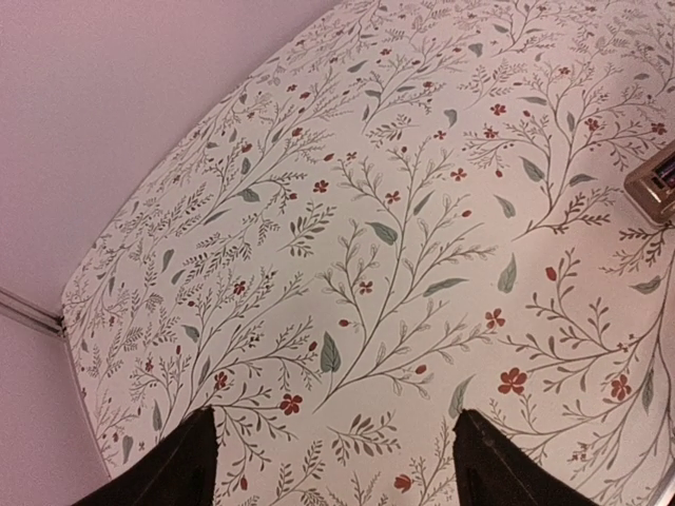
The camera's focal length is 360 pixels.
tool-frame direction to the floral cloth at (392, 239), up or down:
Down
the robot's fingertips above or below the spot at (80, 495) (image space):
Above
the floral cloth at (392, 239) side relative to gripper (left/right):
Right
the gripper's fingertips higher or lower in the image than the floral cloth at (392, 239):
Lower
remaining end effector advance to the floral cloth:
20.7 centimeters
